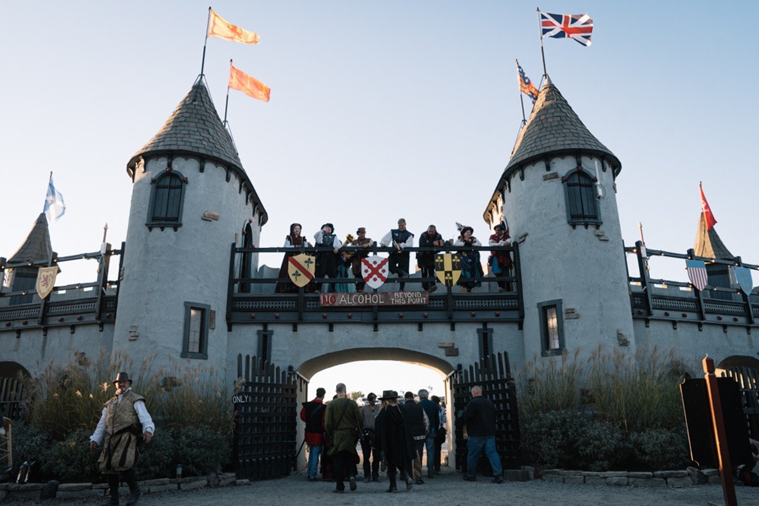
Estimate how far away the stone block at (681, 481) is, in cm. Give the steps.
Edges: (666, 483), (692, 481)
Physical span ≈ 37.8 cm
Apparent span = sqrt((692 - 666)^2 + (483 - 481)^2) = 26 px
Focal length ≈ 620 px
Distance = focal length * physical span / apparent span = 620 * 37.8 / 26 = 901.4 cm
